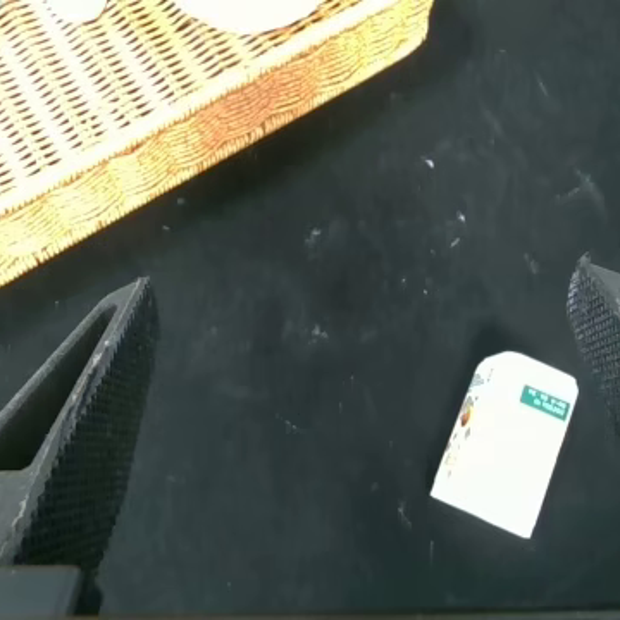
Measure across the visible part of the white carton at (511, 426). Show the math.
Real size ~ 7.8 cm
Endpoints: (478, 518), (535, 361)
Size in the image = sqrt((535 - 478)**2 + (518 - 361)**2) = 167 px
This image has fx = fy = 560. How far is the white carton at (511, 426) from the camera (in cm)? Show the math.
Depth = focal length * real size / size in the image = 560 * 7.8 / 167 = 26.2 cm
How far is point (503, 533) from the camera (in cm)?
28.7
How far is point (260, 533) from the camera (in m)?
0.283
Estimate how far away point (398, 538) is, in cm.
28.5
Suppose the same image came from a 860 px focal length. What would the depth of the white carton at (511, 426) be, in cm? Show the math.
Depth = focal length * real size / size in the image = 860 * 7.8 / 167 = 40.2 cm
